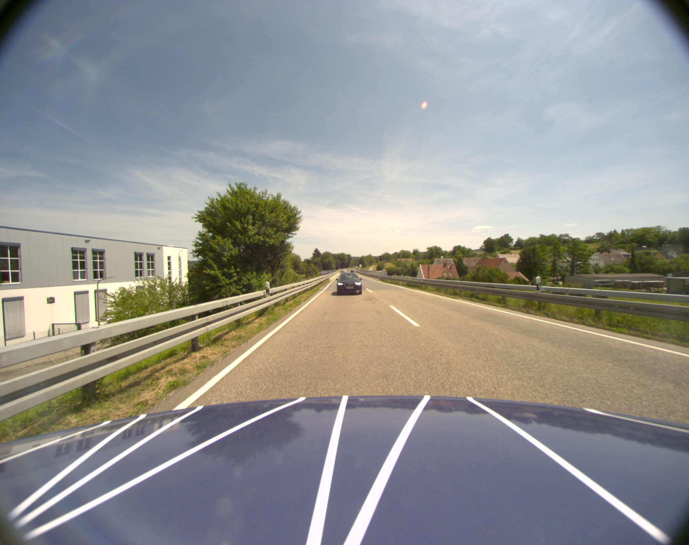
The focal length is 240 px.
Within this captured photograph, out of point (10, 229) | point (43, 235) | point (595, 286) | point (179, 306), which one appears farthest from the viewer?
point (595, 286)

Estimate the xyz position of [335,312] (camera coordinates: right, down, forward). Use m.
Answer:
(-0.41, 1.54, 10.08)

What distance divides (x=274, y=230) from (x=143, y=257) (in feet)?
160

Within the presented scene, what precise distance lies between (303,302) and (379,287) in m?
13.4

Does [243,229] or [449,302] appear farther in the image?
[243,229]

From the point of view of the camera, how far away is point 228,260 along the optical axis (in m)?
17.4

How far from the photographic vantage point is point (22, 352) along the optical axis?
26838 mm

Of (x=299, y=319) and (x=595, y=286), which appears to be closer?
(x=299, y=319)

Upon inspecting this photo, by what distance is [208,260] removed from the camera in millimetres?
17562

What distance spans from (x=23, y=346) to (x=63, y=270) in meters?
11.5

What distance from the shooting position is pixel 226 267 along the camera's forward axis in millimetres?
18498

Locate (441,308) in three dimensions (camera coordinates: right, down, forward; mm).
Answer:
(4245, 1459, 10703)

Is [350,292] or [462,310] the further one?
[350,292]

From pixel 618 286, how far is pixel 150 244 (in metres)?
124

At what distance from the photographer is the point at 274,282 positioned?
22443mm

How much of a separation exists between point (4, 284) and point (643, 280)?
425 feet

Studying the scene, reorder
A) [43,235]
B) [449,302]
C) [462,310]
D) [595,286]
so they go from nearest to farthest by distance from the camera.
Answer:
[462,310] < [449,302] < [43,235] < [595,286]

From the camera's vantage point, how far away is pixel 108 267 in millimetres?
43654

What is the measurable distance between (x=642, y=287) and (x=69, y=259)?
420ft

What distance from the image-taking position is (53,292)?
35489 millimetres

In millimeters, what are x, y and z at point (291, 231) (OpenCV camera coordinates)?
(-5426, -4351, 24139)

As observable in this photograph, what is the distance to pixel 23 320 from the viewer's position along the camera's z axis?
32.0m

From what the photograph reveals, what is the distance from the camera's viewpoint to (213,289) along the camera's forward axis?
18.0 meters
